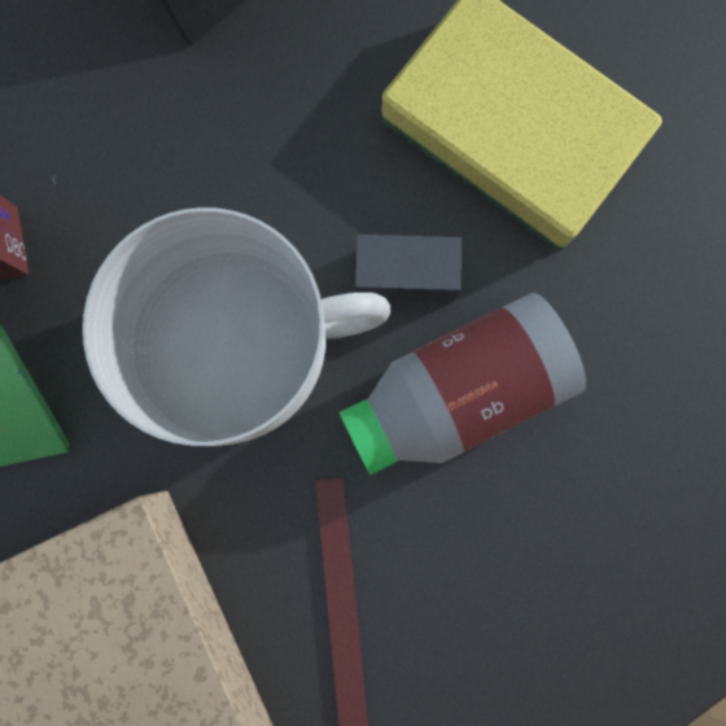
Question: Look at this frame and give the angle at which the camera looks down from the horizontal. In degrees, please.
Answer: 83°

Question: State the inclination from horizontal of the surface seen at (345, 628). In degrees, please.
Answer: 0°

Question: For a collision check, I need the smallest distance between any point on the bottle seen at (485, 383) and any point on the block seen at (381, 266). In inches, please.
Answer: 0.6 in

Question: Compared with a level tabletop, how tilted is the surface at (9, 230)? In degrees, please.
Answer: 90°

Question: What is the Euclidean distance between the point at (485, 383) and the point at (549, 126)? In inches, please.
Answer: 4.9 in

